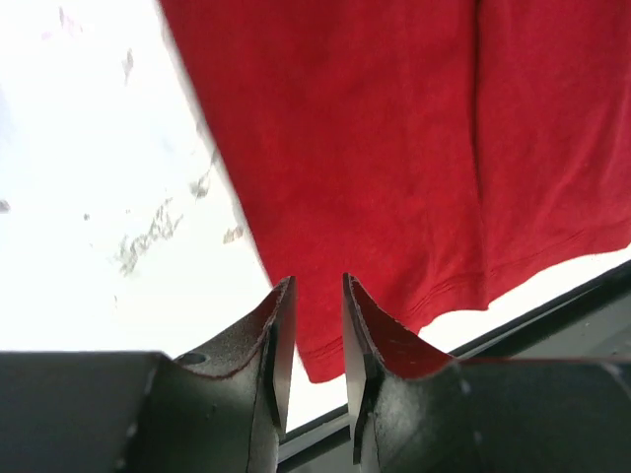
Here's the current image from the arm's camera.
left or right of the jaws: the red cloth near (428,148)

Should be right.

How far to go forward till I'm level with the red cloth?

The red cloth is 2.9 inches ahead.

